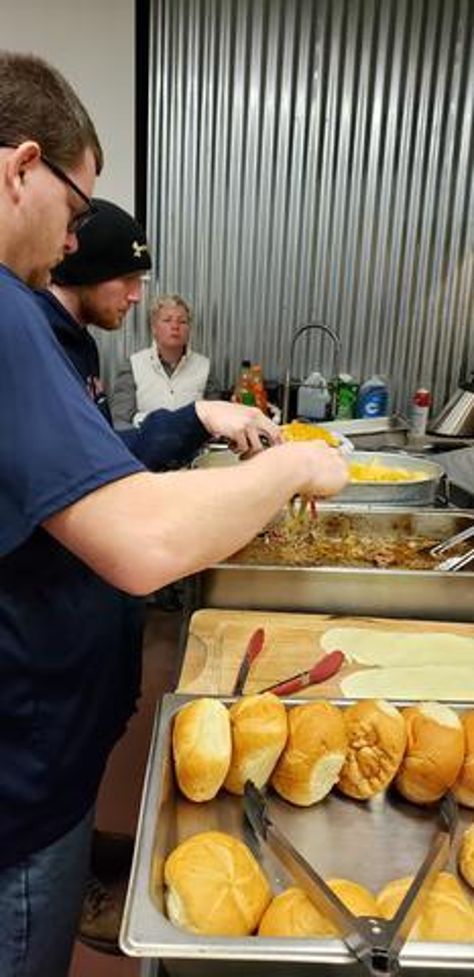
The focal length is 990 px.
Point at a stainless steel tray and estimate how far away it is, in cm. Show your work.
Position in the image: (393, 489)
Edge pixels: (338, 495), (442, 477)
Size in pixels = √((442 − 338)² + (495 − 477)²) = 106 px
Physical size ≈ 22.4 cm
Distance = focal length × physical size / size in pixels = 990 × 22.4 / 106 = 209.2 cm
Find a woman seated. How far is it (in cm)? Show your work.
Position in the image: (163, 367)
Edge pixels: (137, 424), (190, 308)
Size in pixels = √((190 − 137)² + (424 − 308)²) = 128 px
Physical size ≈ 48.6 cm
Distance = focal length × physical size / size in pixels = 990 × 48.6 / 128 = 375.9 cm
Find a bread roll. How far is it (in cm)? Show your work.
Position in the image: (308, 916)
Edge pixels: (259, 927), (373, 896)
Size in pixels = √((373 − 259)² + (927 − 896)²) = 118 px
Physical size ≈ 12.1 cm
Distance = focal length × physical size / size in pixels = 990 × 12.1 / 118 = 101.5 cm
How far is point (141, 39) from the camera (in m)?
3.73
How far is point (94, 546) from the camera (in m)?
1.11
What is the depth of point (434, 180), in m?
3.84
